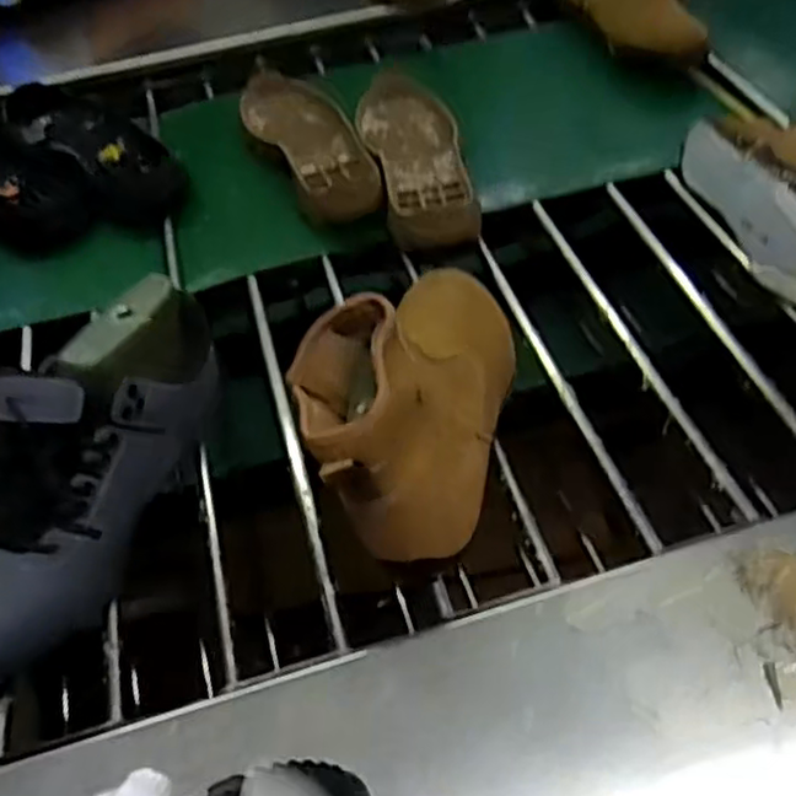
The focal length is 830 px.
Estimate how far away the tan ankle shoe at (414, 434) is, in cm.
55.2
